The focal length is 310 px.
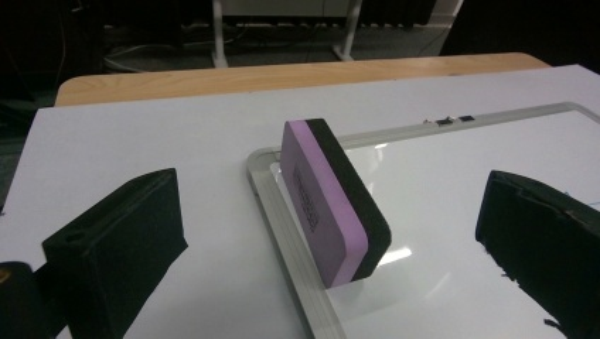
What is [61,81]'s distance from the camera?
1.16 metres

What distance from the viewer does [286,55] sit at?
1.81 meters

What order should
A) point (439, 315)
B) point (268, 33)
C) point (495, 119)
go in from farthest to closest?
point (268, 33) → point (495, 119) → point (439, 315)

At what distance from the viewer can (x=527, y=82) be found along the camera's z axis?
46.1cm

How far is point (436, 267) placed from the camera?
0.21 metres

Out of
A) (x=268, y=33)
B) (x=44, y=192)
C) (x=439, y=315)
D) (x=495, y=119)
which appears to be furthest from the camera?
(x=268, y=33)

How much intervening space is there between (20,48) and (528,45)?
170.1 cm

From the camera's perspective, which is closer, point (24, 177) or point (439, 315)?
point (439, 315)

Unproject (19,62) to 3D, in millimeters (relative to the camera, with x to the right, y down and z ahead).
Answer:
(-981, -374, 1065)

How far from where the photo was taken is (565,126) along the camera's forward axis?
0.36 m

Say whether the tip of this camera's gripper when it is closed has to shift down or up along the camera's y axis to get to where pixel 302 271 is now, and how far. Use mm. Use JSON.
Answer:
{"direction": "down", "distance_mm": 56}

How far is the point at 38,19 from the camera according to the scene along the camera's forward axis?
1.01 metres

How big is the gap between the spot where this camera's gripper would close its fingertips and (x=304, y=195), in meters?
0.09

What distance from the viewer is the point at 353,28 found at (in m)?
1.74

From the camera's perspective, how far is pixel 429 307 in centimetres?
18.6

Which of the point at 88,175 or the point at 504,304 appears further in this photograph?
the point at 88,175

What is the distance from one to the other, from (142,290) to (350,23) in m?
1.89

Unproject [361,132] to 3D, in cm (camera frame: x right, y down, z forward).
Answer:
(6.3, -3.9, 31.8)

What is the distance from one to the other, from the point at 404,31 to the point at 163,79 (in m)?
2.42

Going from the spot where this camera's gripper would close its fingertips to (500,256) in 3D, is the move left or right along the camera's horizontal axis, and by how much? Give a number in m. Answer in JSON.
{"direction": "right", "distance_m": 0.044}

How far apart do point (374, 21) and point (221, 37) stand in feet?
3.94

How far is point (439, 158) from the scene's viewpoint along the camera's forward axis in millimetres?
288

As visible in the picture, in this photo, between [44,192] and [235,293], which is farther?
[44,192]

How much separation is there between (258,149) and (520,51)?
115.6 cm

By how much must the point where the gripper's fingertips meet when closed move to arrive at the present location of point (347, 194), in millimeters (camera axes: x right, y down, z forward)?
(17, 6, 59)

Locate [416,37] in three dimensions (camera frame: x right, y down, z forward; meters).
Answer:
(0.883, -1.006, 2.316)

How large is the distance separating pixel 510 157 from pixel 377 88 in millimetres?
168
